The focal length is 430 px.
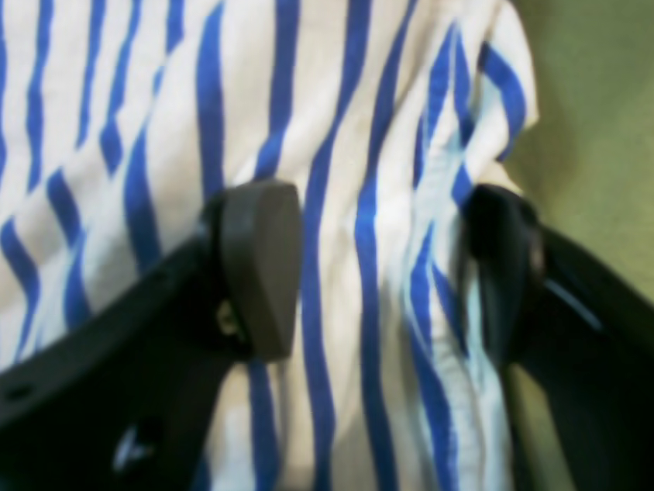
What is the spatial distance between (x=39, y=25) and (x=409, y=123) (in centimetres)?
14.4

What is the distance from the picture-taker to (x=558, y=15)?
0.367 ft

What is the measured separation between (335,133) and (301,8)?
0.039 meters

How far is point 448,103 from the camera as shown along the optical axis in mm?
105

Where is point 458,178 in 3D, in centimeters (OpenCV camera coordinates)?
(3.2, -1.6, 10.1)

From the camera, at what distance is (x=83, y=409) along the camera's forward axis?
0.062 meters

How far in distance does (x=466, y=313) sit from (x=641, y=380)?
0.153ft

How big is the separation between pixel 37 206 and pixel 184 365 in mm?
115

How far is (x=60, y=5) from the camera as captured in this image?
16.6cm

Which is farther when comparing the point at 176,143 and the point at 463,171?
the point at 176,143

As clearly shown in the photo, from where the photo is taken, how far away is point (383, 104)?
116mm

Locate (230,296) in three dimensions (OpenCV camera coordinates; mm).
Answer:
(-19, 10, 88)

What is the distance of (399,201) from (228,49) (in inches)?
2.73

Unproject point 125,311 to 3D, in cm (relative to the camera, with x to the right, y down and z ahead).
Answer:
(-3.3, 1.1, 7.5)

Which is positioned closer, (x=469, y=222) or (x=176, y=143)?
(x=469, y=222)

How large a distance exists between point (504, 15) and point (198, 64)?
0.295 feet

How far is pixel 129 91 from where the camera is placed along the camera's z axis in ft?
0.506

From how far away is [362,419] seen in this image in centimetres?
11.1

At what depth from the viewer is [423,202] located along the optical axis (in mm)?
106

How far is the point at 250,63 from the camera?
0.130 meters

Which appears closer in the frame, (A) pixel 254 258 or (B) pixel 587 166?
(A) pixel 254 258
